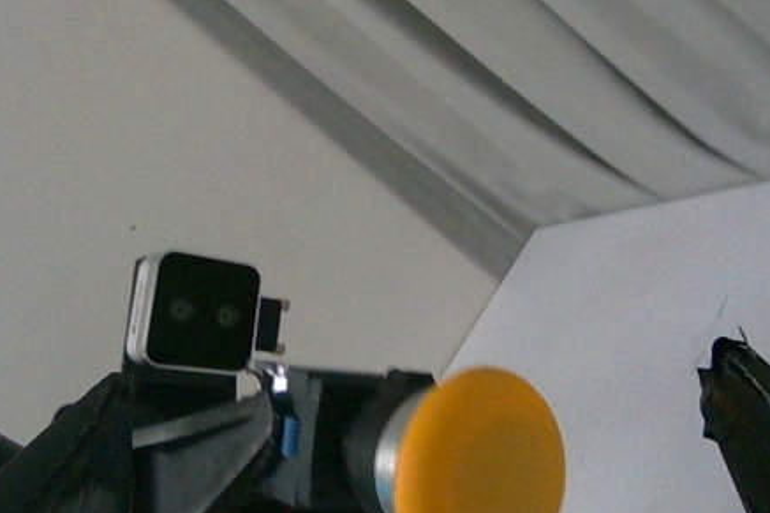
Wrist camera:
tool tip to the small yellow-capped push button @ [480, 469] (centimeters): 2.8
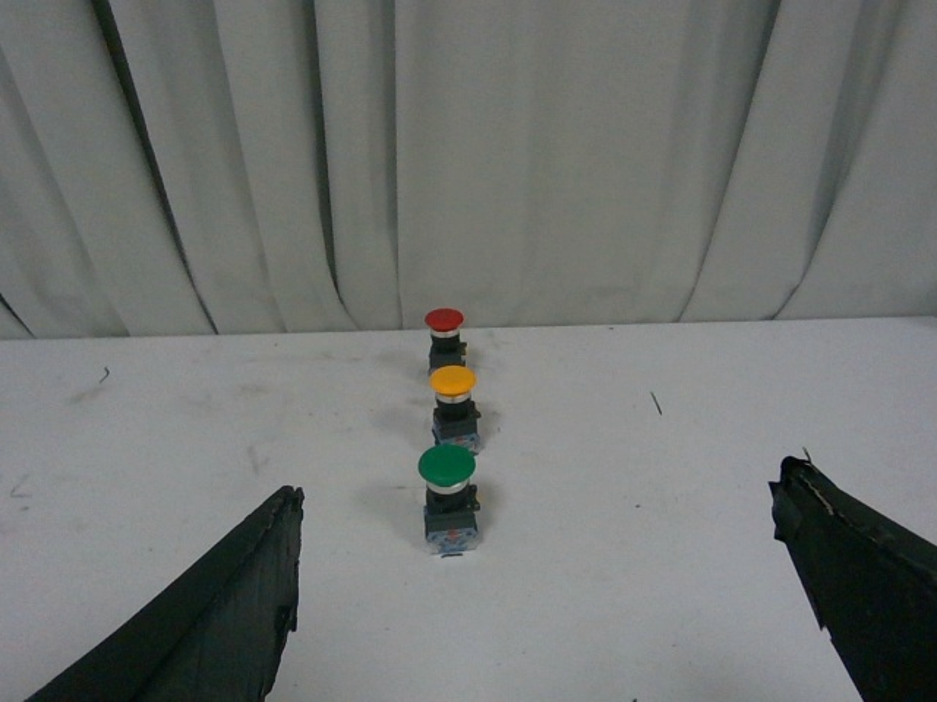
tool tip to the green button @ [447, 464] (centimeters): 31.0
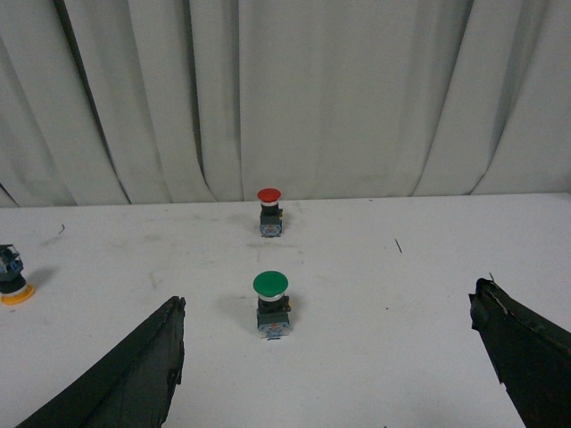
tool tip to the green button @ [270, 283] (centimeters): 31.5
